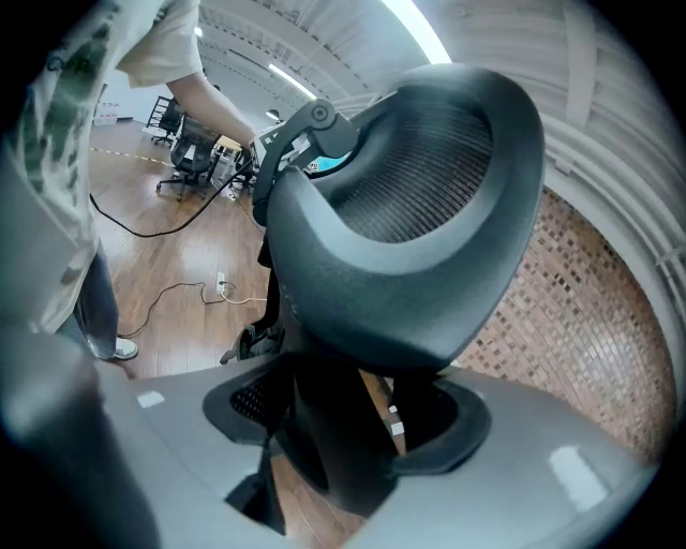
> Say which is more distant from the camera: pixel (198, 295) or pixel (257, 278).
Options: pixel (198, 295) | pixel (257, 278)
pixel (257, 278)
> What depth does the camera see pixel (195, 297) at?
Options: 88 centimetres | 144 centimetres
88 centimetres
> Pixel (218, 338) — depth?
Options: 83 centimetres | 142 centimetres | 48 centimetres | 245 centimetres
83 centimetres
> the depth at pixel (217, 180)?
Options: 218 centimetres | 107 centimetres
218 centimetres
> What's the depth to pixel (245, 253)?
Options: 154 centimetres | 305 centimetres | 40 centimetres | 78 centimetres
154 centimetres
